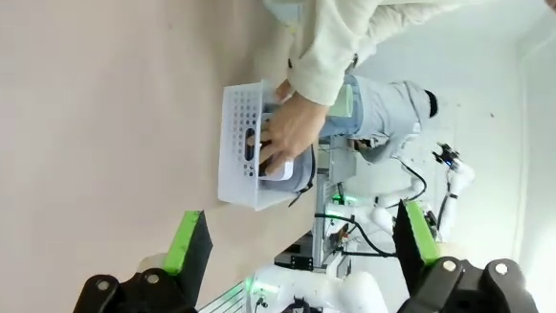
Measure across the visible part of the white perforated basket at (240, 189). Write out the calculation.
Actual size ≈ 21.6 cm
Edge pixels: (232, 86), (259, 210)
Size in the image = √((259 - 232)² + (210 - 86)²) = 127 px
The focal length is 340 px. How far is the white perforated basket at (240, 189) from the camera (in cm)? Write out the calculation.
Distance from the camera = focal length × actual size / size in the image = 340 × 21.6 / 127 = 57.8 cm
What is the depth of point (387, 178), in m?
3.410
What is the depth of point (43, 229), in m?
0.255
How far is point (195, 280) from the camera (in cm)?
11.4
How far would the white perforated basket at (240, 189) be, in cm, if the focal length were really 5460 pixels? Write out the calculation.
Distance from the camera = focal length × actual size / size in the image = 5460 × 21.6 / 127 = 928.6 cm
